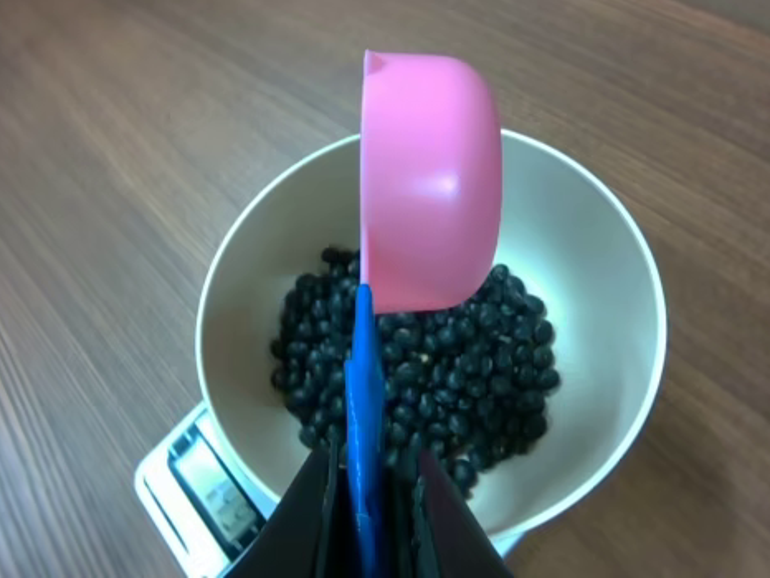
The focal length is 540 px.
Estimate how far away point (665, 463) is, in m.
0.24
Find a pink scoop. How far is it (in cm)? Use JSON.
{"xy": [432, 156], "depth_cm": 13.0}
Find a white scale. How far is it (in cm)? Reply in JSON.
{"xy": [207, 506], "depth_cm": 25.6}
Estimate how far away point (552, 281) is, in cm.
24.2
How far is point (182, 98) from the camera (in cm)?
42.8
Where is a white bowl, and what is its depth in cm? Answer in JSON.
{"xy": [574, 248], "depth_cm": 22.3}
